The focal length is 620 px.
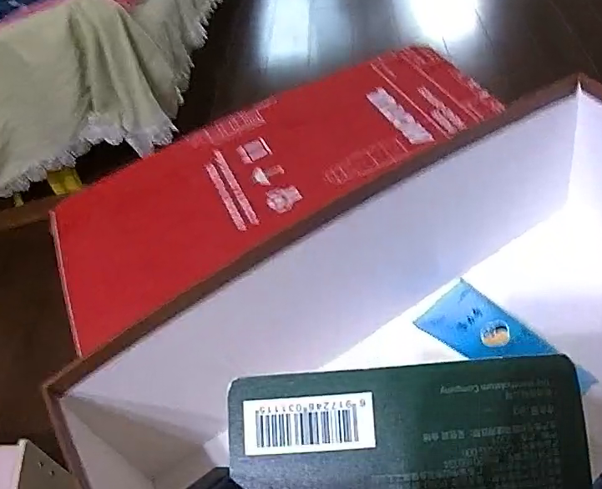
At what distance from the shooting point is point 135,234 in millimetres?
507

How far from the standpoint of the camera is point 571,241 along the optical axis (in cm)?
39.7

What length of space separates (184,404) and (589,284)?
261 millimetres

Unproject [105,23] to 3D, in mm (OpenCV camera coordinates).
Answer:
(-436, -481, 1252)

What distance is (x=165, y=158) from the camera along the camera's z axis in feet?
1.859

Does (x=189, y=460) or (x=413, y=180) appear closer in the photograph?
(x=413, y=180)

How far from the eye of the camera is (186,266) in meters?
0.469

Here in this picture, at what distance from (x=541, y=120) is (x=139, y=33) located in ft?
3.898

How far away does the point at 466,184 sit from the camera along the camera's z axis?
34.5 cm

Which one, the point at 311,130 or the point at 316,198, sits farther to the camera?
the point at 311,130

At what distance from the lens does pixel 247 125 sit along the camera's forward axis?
569 millimetres

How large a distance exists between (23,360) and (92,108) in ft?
1.981

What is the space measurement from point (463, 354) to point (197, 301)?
0.160 m

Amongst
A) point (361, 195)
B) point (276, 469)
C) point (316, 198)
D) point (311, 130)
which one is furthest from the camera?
point (311, 130)

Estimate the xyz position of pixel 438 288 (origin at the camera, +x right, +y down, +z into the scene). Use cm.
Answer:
(8.8, 2.8, 39.4)

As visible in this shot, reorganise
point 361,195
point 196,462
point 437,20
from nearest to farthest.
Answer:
point 361,195 → point 196,462 → point 437,20

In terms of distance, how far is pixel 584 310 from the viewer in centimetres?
36.0

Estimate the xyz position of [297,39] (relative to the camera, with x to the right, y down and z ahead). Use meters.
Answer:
(-0.031, -0.716, 2.103)

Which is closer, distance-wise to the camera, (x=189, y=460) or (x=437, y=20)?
(x=189, y=460)

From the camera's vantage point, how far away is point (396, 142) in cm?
50.9

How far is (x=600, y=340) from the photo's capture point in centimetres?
34.3

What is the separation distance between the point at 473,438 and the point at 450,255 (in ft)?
0.829

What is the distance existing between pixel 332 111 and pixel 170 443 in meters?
0.331
